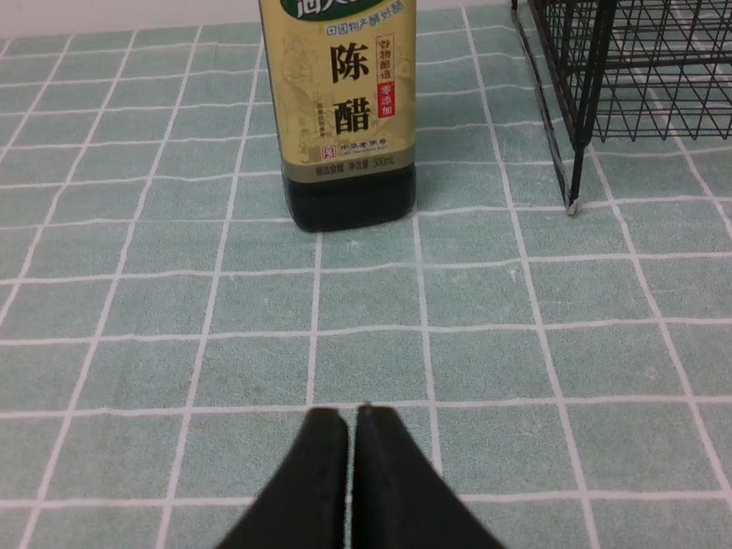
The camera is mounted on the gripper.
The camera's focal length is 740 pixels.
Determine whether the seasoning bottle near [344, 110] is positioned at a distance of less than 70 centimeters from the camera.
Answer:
yes
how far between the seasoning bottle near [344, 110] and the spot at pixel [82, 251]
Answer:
14.9 centimeters
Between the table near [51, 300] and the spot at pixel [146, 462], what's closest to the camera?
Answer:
the spot at pixel [146, 462]
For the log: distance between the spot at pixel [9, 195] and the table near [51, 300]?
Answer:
9.7 centimeters
